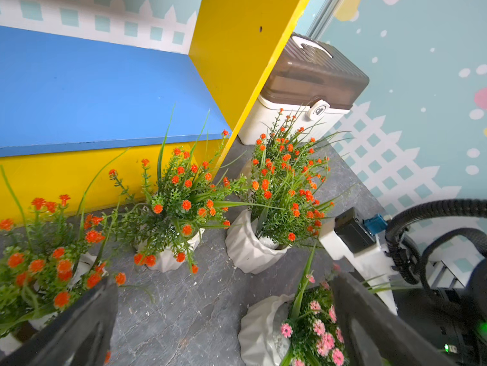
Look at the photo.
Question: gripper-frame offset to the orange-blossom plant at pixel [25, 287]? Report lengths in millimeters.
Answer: Left 126 millimeters, down 37 millimeters, forward 27 millimeters.

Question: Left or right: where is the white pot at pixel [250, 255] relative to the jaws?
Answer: Right.

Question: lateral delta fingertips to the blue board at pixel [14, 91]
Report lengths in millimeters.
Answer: Left 222 millimeters.

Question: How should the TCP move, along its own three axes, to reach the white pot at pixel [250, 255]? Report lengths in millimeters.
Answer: Right 39 millimeters, down 166 millimeters, forward 168 millimeters.

